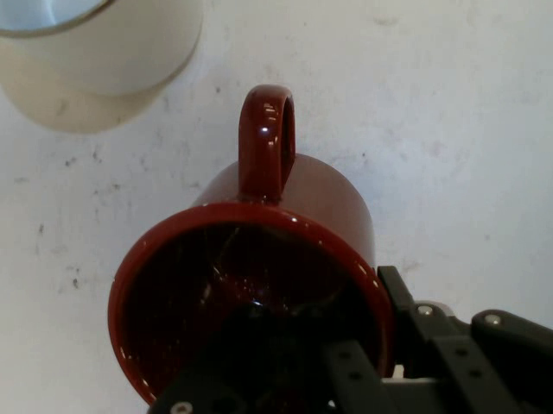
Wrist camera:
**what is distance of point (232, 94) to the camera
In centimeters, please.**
That's 28.7 cm.

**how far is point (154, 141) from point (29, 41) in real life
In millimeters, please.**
Somewhere around 97 mm.

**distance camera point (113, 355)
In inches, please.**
Depth: 11.2 in.

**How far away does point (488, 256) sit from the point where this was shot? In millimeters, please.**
271 mm.

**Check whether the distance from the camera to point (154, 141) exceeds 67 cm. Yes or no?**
no

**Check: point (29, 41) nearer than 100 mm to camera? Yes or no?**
no

